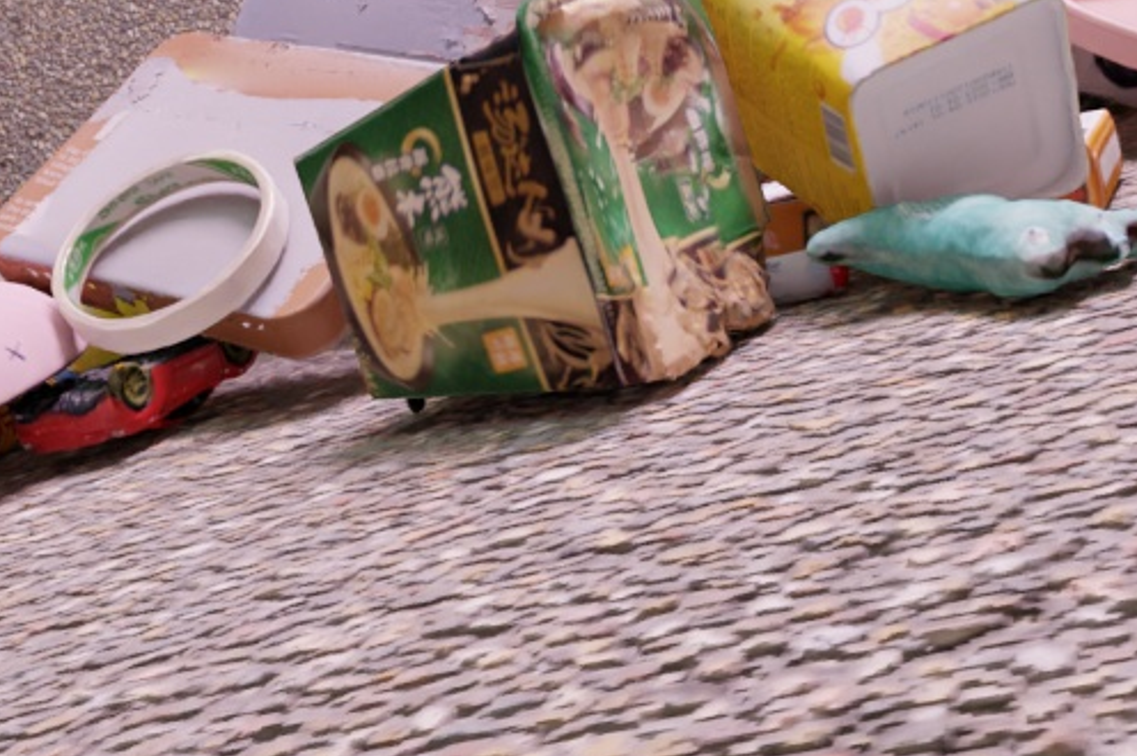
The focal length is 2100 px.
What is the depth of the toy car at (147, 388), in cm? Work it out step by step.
Endpoints: (14, 425), (254, 356)
Actual span ≈ 9.0 cm
Apparent span = √((254 − 14)² + (425 − 356)²) = 250 px
Depth = focal length × actual span ÷ apparent span = 2100 × 9.0 ÷ 250 = 75.6 cm
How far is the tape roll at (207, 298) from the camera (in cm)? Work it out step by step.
Endpoints: (60, 313), (280, 191)
Actual span ≈ 8.8 cm
Apparent span = √((280 − 60)² + (313 − 191)²) = 252 px
Depth = focal length × actual span ÷ apparent span = 2100 × 8.8 ÷ 252 = 73.3 cm
